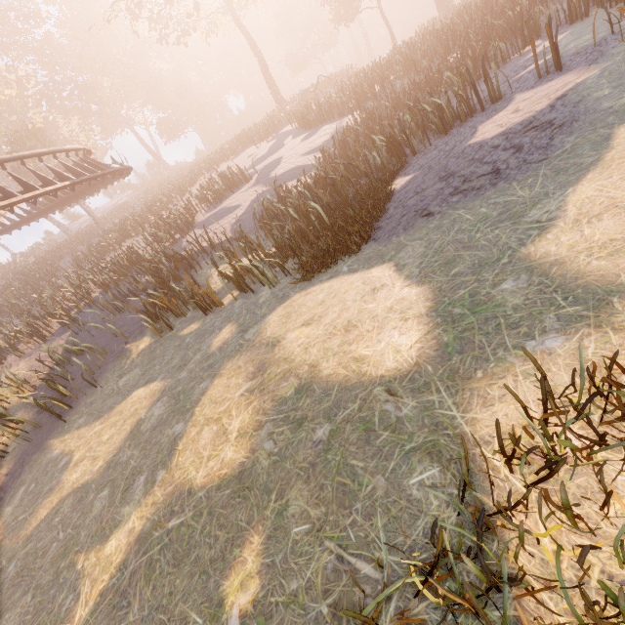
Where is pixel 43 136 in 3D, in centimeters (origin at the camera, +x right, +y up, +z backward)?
(-2844, 1863, -3303)

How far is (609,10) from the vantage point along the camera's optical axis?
9.16 m

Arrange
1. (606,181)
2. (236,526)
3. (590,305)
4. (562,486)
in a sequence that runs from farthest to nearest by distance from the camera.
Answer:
(606,181), (236,526), (590,305), (562,486)

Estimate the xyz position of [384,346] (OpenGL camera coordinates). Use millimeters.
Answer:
(822, -386, -3580)

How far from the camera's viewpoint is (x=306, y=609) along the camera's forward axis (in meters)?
2.03

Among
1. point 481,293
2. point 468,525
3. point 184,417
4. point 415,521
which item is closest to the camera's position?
point 468,525

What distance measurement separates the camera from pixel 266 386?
4406mm

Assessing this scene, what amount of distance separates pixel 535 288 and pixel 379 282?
2.14 m

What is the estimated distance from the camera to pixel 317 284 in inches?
243

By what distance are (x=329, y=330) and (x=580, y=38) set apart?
11388mm

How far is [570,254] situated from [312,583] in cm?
357

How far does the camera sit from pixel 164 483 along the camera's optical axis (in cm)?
403

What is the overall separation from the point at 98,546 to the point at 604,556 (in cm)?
497

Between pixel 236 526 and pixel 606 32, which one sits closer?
pixel 236 526

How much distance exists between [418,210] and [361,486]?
17.0 ft

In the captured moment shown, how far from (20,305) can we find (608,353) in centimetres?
3169

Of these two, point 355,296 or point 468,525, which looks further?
point 355,296

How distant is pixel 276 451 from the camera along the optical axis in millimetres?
3293

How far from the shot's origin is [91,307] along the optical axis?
15.4m

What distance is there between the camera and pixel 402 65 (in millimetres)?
19250

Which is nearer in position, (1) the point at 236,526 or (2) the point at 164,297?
(1) the point at 236,526

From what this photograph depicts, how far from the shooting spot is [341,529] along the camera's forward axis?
229 cm

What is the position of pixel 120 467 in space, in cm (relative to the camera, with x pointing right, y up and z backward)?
(-314, -253, -511)
